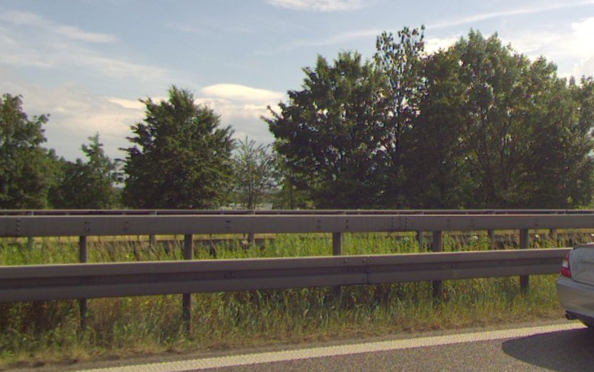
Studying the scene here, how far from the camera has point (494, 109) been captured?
36804mm

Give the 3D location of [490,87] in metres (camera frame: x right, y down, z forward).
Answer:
(11.41, -5.55, 39.55)

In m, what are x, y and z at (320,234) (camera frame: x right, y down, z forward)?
(0.31, 0.58, 8.68)

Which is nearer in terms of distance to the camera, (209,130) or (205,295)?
(205,295)

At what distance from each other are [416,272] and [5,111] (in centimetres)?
3848

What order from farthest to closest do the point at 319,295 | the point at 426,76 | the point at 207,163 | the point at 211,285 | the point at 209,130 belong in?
the point at 209,130
the point at 207,163
the point at 426,76
the point at 319,295
the point at 211,285

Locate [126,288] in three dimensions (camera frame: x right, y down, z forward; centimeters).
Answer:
(-156, 91, 660)

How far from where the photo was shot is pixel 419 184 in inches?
1442

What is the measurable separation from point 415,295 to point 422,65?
28.8m

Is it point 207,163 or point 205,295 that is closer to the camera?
point 205,295

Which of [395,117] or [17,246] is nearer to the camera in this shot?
[17,246]

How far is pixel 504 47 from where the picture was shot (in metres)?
37.3

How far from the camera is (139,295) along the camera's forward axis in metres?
7.65

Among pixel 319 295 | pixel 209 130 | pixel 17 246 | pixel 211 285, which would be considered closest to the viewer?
pixel 211 285

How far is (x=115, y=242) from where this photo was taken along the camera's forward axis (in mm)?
7617

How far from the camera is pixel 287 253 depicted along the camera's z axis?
7.11m

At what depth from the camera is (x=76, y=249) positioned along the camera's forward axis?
685 cm

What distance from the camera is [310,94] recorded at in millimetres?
35064

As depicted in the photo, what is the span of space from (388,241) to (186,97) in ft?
106

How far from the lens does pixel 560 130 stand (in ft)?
124

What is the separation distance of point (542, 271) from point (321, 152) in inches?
1245

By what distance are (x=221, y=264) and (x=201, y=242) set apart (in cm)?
157

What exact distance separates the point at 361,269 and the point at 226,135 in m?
34.0
